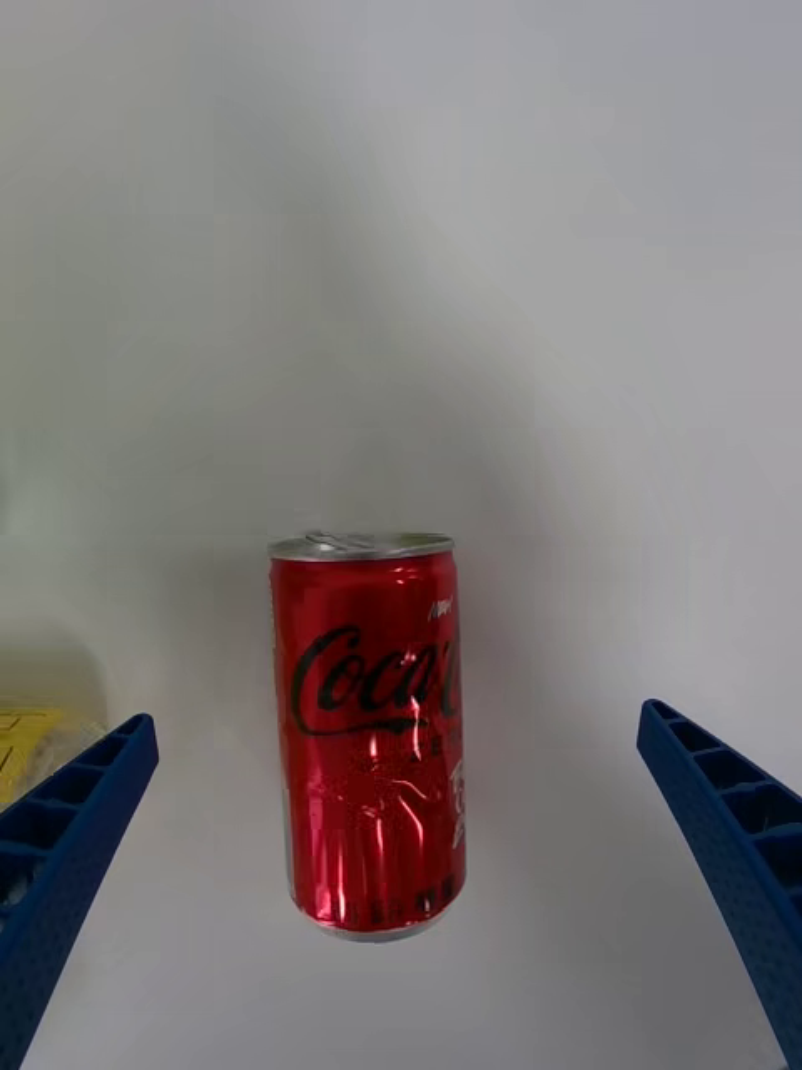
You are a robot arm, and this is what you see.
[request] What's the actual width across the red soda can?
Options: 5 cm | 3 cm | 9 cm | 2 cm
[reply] 5 cm
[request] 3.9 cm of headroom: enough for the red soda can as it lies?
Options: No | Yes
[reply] No
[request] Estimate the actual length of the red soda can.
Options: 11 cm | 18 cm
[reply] 11 cm
